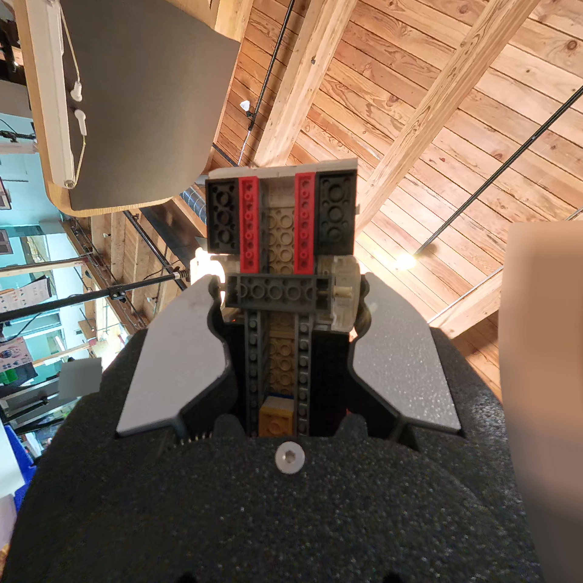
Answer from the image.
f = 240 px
Need the closer of the wood ceiling at pixel (410, 94) and the brick-built model at pixel (281, 240) to the camera.

the brick-built model

Is the spot at pixel (144, 111) located more distant from the camera compared to the spot at pixel (348, 55)?

no

Quick one: the spot at pixel (159, 81) or the spot at pixel (253, 73), which is farther out from the camera?

the spot at pixel (253, 73)

Measure the straight-line distance from the brick-built model at pixel (281, 240) to the wood ceiling at pixel (410, 94). Answer in m.

roughly 2.7m

How far from the camera would you say the spot at pixel (245, 79) is in m?

roughly 3.0m

Tell me the distance between the spot at pixel (137, 39) and the spot at pixel (245, 79). Answer in m.

roughly 3.5m

What is the distance between the camera and the spot at pixel (535, 81) in m?

roughly 1.6m

The spot at pixel (137, 39) closer than 0.2m to the lens?

no

